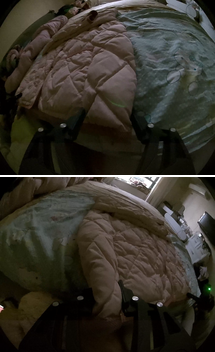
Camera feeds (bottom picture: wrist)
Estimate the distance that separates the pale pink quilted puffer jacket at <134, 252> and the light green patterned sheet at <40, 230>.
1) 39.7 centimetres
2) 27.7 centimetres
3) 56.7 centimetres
2
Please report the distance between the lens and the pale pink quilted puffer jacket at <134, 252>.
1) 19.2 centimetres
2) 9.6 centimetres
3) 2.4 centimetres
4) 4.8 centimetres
1
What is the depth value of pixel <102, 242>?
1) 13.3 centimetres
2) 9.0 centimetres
1
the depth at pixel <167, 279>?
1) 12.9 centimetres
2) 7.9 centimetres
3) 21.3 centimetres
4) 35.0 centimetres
3
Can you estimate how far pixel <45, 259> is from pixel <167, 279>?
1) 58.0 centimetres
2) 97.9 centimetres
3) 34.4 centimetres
3
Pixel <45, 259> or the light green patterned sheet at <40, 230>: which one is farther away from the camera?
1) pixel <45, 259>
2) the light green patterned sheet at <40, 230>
2
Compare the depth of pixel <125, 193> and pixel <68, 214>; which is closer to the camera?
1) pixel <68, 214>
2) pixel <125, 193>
1
